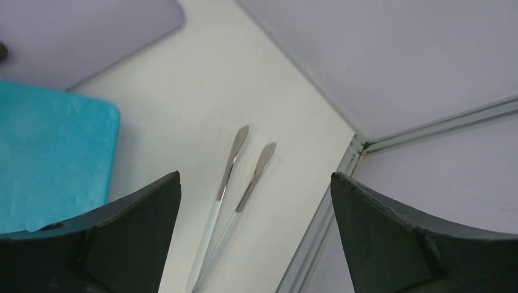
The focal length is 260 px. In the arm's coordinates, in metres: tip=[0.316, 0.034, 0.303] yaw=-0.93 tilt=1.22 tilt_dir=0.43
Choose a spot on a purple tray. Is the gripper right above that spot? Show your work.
Purple tray: pixel (67, 36)
Where the gripper would land: (159, 206)
Error right in the picture ~ -0.157 m
Error up in the picture ~ 0.244 m
Picture right, in the arm's axes = (cos(yaw), sin(yaw)) = (cos(-0.93), sin(-0.93)) = (0.598, -0.802)
Picture up, in the arm's axes = (-sin(yaw), cos(yaw)) = (0.802, 0.598)
Move = error right * picture right + error up * picture up = -0.157 * (0.598, -0.802) + 0.244 * (0.802, 0.598) = (0.102, 0.272) m
Target = tip + move = (0.316, 0.034) + (0.102, 0.272) = (0.418, 0.306) m
Length of the move = sqrt(0.102**2 + 0.272**2) = 0.290 m
Lined up (within 0.02 m)? 0.290 >= 0.02, so no
